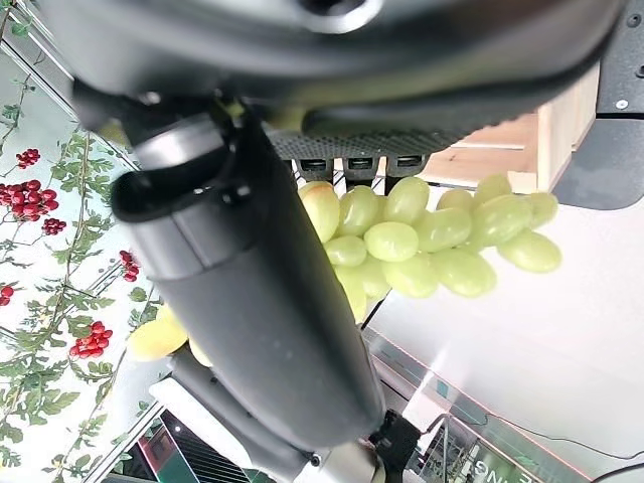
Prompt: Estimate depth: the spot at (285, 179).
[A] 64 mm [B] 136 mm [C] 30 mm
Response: A

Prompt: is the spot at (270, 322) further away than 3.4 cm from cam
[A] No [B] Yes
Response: B

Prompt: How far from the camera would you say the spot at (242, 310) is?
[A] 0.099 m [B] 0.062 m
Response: B

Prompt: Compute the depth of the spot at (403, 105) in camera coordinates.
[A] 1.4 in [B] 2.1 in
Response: B

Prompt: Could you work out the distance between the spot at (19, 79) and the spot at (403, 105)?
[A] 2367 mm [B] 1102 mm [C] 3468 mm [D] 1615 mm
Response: B

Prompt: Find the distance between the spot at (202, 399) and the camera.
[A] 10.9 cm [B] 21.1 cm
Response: B

